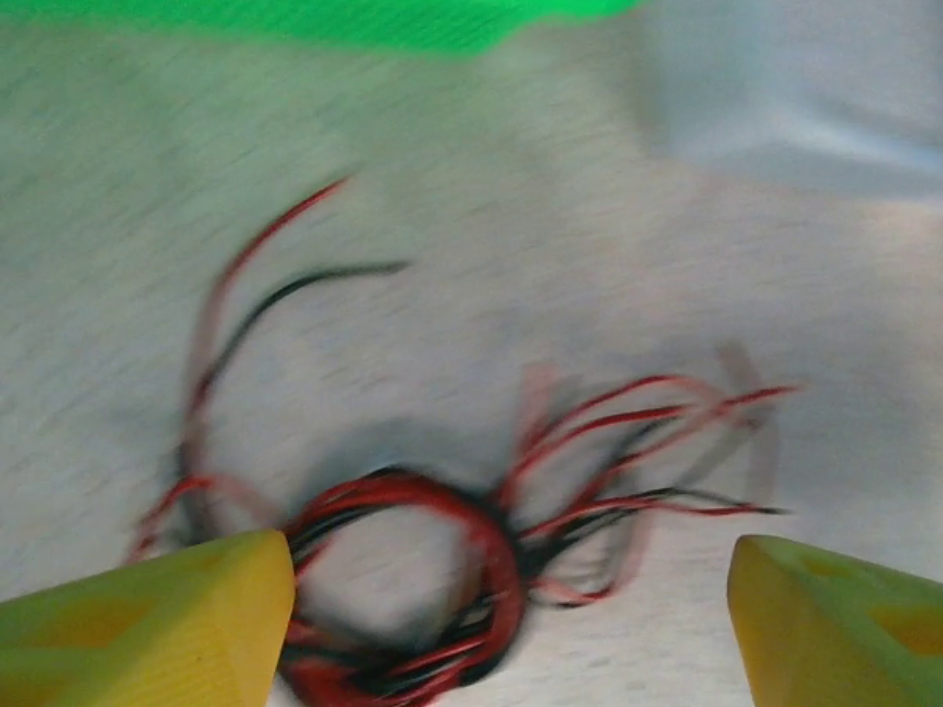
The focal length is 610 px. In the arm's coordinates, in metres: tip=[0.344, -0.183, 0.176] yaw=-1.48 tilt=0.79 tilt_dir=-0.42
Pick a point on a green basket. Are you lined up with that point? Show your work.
Green basket: at (412, 8)
Going straight down, the gripper lands at: (333, 504)
Offset right in the image ≈ 0.009 m
Offset up in the image ≈ 0.178 m
Image right, in the arm's axes = (cos(yaw), sin(yaw)) = (cos(-1.48), sin(-1.48)) = (0.091, -0.996)
Image up, in the arm's axes = (-sin(yaw), cos(yaw)) = (0.996, 0.091)
Move = offset right × image right + offset up × image up = 0.009 × (0.091, -0.996) + 0.178 × (0.996, 0.091) = (0.178, 0.007) m
Goal = tip + move = (0.344, -0.183) + (0.178, 0.007) = (0.522, -0.176) m
Distance to move = √(0.178² + 0.007²) = 0.178 m
Lined up (within 0.02 m)? 0.178 ≥ 0.02, so no
